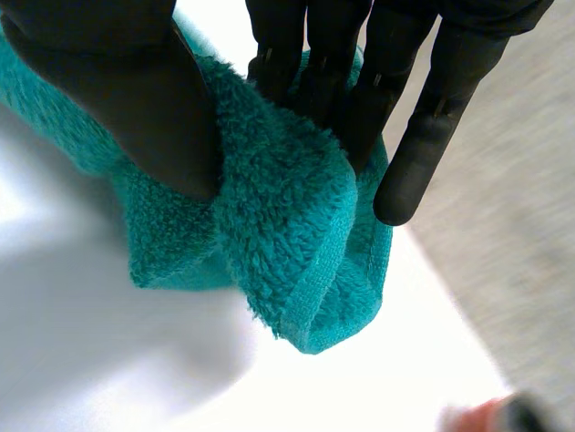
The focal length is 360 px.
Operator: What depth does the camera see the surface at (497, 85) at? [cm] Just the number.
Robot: 53.1
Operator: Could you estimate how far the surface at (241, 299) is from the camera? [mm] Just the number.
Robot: 225
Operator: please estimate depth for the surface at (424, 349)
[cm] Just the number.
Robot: 39.2
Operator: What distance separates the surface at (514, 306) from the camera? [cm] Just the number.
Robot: 56.0
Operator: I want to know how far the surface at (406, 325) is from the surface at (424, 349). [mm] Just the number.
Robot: 32
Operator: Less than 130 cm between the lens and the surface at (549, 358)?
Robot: Yes.
